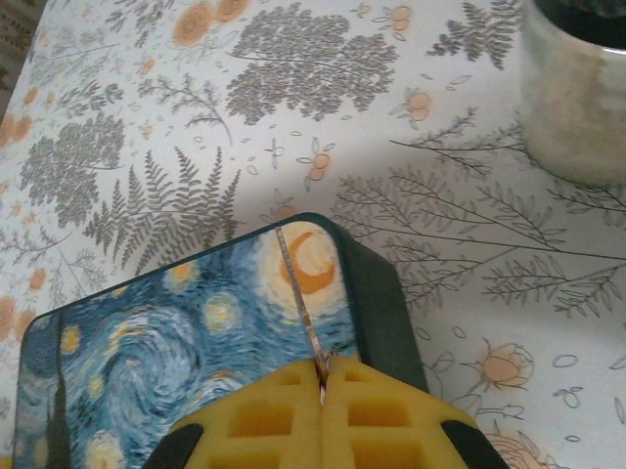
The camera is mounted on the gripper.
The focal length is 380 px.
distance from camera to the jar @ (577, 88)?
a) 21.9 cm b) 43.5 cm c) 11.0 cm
c
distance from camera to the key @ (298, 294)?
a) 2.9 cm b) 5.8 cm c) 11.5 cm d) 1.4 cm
c
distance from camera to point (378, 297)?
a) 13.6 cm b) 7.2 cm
a
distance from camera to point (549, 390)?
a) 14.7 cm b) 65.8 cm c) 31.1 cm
a
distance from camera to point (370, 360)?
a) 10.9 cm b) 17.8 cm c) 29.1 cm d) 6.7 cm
a
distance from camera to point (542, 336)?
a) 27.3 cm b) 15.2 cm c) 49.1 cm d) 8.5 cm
b
